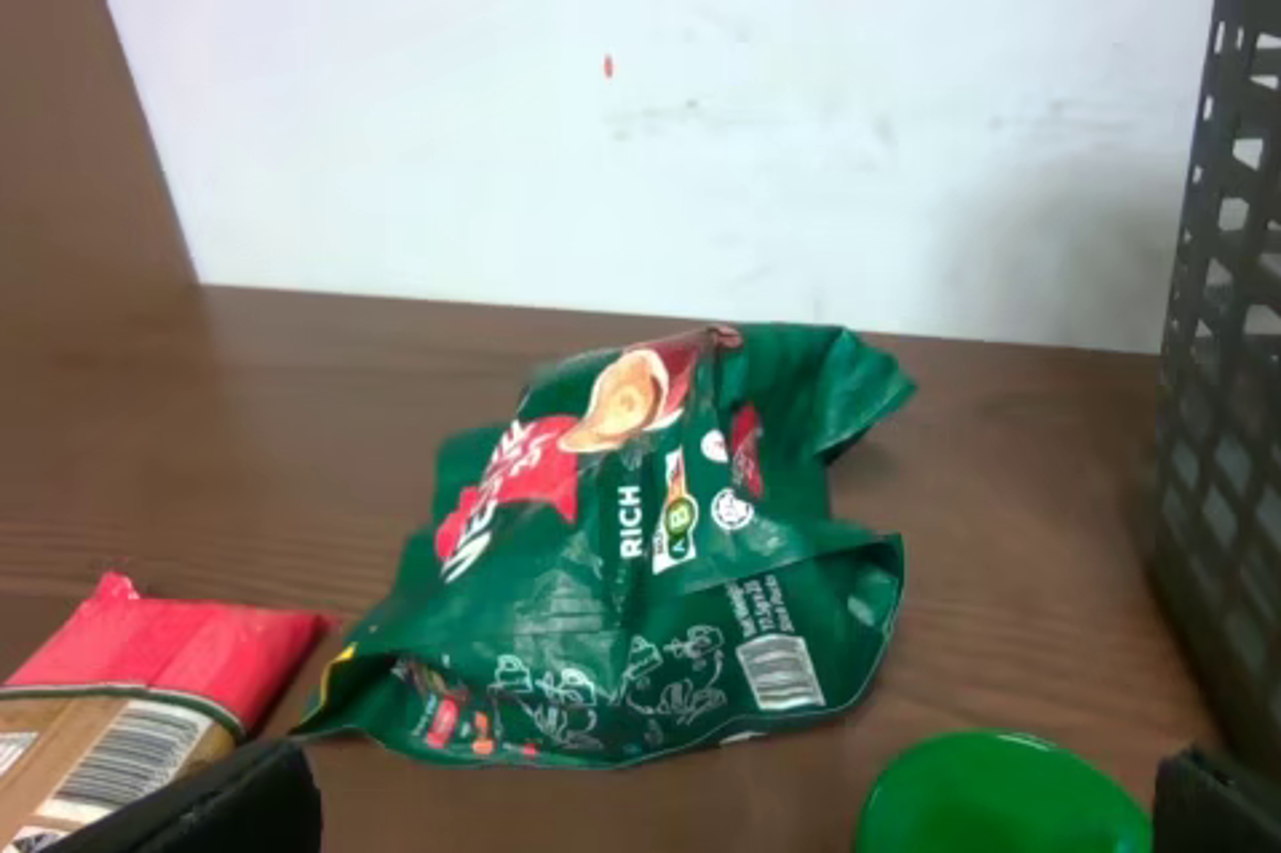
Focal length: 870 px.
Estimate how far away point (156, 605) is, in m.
0.330
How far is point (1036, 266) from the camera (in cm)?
57.0
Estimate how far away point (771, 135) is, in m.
0.556
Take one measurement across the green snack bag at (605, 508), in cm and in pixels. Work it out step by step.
Real size ≈ 16.1 cm
Opposite edges: (599, 764), (609, 350)
Size in pixels = sqrt((609 - 599)^2 + (764 - 350)^2) = 414 px
